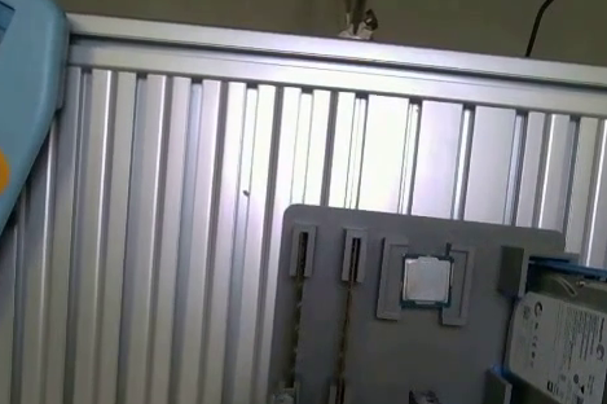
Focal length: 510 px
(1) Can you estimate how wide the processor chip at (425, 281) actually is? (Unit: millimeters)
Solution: 35 millimeters
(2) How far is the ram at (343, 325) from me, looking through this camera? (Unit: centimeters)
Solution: 37.4 centimeters
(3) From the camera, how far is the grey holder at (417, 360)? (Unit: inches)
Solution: 14.9 inches
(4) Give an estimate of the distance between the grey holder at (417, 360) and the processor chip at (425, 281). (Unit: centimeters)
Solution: 6.1 centimeters
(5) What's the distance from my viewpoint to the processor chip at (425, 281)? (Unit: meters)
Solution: 0.362 meters
